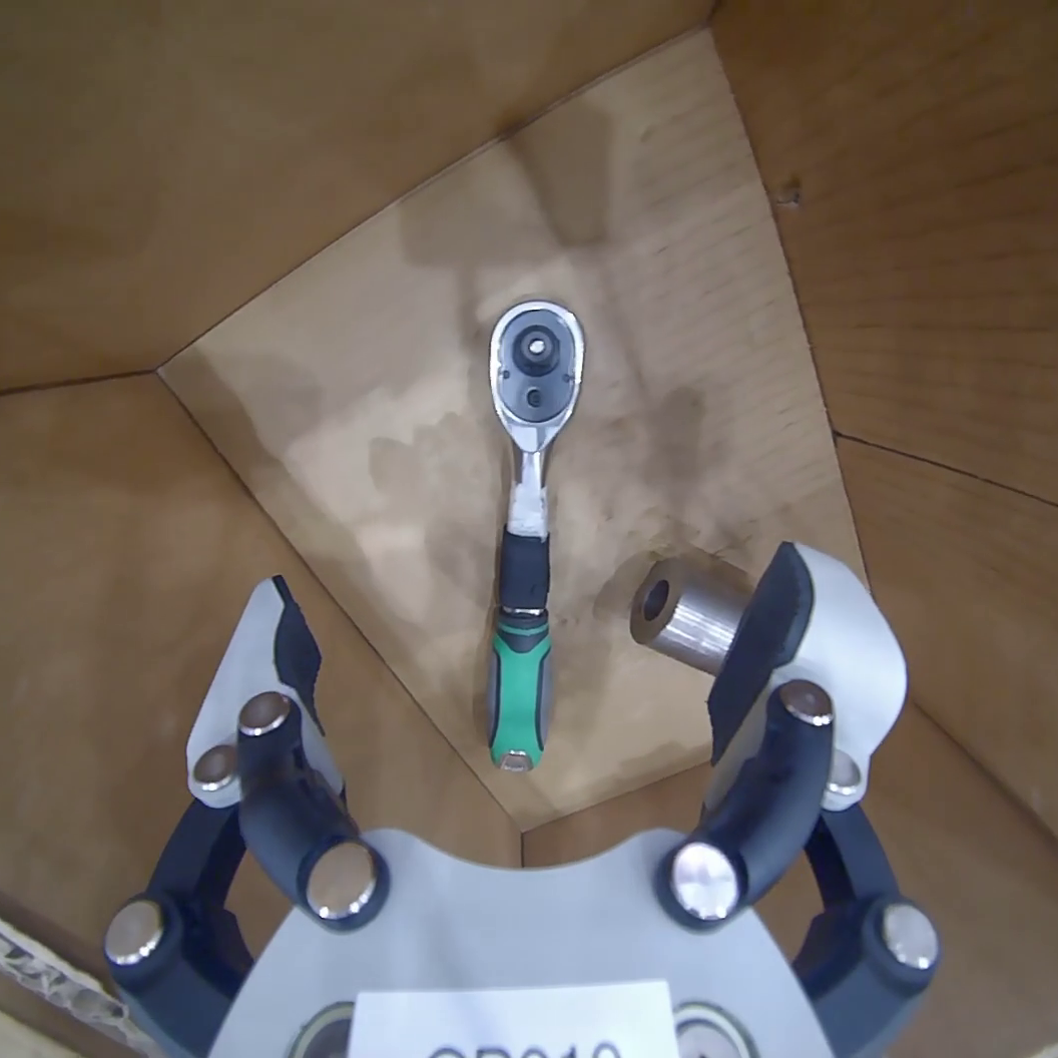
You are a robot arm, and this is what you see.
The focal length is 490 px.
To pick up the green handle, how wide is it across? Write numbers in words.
Three centimetres.

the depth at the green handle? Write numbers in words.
Twenty-two centimetres.

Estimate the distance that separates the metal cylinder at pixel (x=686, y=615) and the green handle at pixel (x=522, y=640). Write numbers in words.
Seven centimetres.

